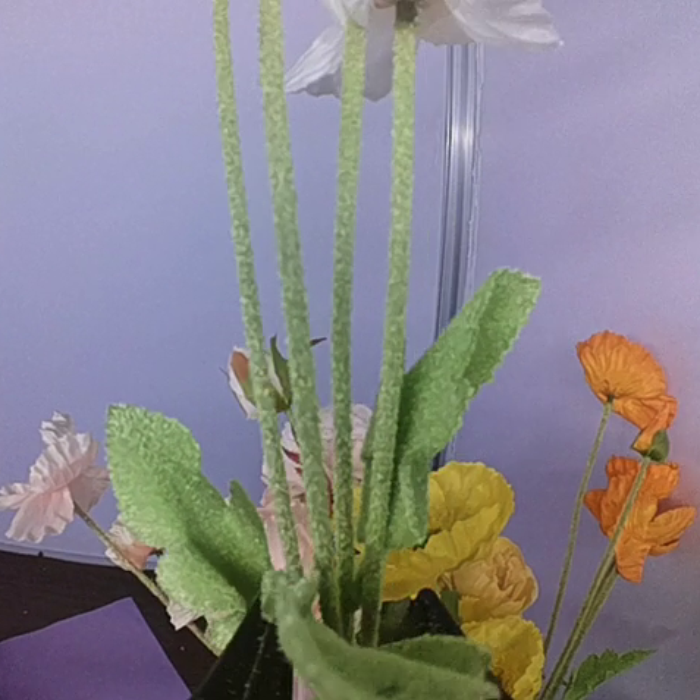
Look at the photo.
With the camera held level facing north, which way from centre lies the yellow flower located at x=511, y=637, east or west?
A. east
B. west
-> A. east
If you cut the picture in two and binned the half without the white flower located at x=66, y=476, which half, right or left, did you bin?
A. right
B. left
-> A. right
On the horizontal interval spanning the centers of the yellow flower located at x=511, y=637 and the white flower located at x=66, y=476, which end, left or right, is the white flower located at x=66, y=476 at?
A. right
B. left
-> B. left
